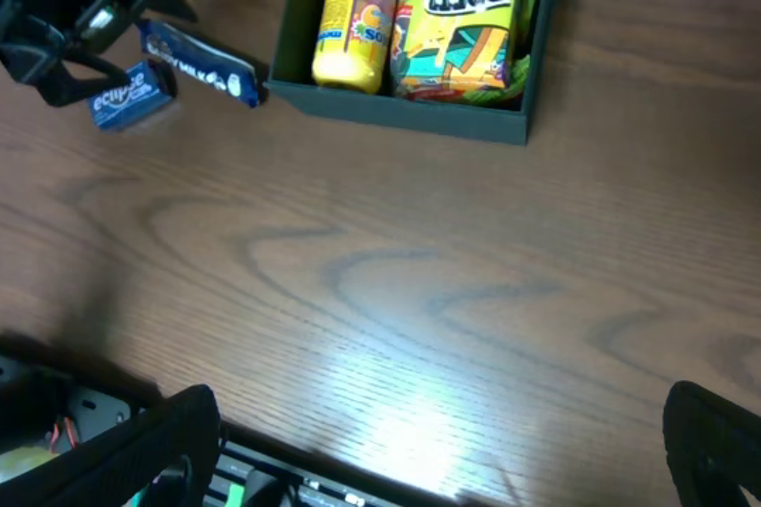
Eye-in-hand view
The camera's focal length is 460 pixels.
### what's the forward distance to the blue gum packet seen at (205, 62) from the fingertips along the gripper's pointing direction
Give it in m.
Close to 0.373 m.

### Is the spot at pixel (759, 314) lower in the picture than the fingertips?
No.

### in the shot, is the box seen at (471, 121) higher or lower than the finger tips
In the shot, the box seen at (471, 121) appears higher than the finger tips.

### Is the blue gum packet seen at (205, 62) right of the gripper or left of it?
I'm going with left.

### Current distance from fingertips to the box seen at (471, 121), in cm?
Estimated at 28.8 cm.

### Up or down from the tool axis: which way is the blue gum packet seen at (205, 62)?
The gripper should go up.

